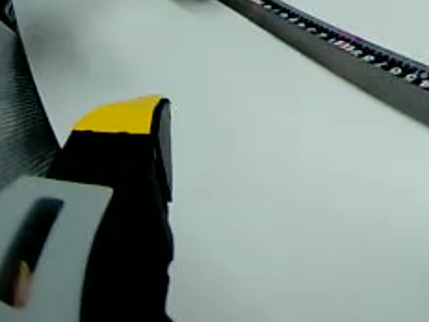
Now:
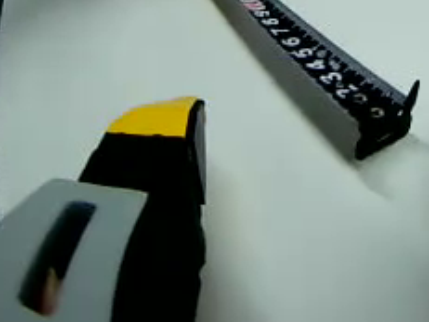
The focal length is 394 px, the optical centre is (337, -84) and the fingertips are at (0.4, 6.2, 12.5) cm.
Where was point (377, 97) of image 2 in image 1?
out of view
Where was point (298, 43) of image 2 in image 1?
[386, 66]
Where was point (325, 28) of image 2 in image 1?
[404, 52]
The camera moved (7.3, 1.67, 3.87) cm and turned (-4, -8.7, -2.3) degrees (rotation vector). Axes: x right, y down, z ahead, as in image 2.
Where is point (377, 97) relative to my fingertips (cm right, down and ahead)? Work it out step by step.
Same point in image 1: out of view, so can't triangulate
Depth ≈ 12.2 cm
Right of the camera ≈ 1.4 cm
Down from the camera ≈ 6.0 cm
From the fingertips = (right, down, depth) − fingertips = (1.4, 6.0, 12.2) − (0.4, 6.2, 12.5) = (1.0, -0.2, -0.3) cm
Would closing now pinch that exact spot? yes
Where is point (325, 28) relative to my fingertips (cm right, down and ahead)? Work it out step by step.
Same point in image 1: (404, 52)
Lens distortion: small
Corrected for the turn = (404, 52) rotated by (4, 8.7, 2.3) degrees = (460, 30)
Disparity in x = 460 − 325 = 135 px
Pixels from centre = 460 − 337 = 123 px
Depth = (focal length × move right − pixels from centre × move ahead) / disparity = (394 × 7.3 − 123 × 3.87) / 135 = (2876.2 − 476.01) / 135 = 2400.19 / 135 = 17.8 cm
Right of the camera = (x − centre x) × depth / focal length = (325 − 337) × 17.8 / 394 = -0.5 cm
Down from the camera = (y − centre y) × depth / focal length = (28 − (-84)) × 17.8 / 394 = 5.1 cm
From the fingertips = (right, down, depth) − fingertips = (-0.5, 5.1, 17.8) − (0.4, 6.2, 12.5) = (-0.9, -1.1, 5.3) cm
Would closing now pinch that exact spot? no
